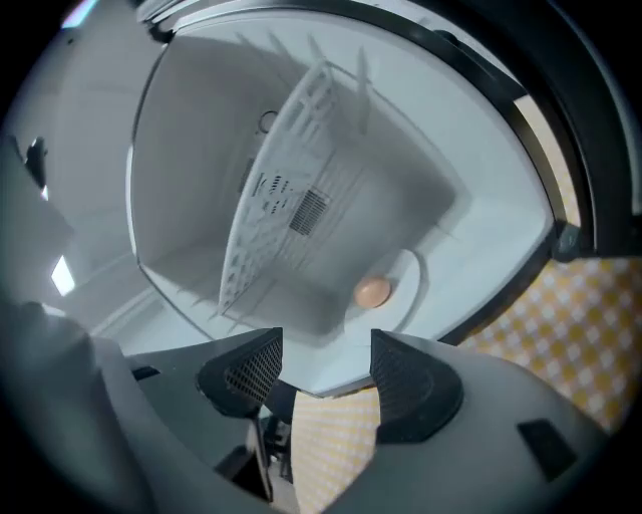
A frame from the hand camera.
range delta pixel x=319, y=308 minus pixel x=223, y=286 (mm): 173
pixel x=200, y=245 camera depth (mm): 300
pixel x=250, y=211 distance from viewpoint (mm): 147
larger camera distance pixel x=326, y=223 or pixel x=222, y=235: pixel x=222, y=235
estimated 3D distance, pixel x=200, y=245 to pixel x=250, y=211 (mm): 262
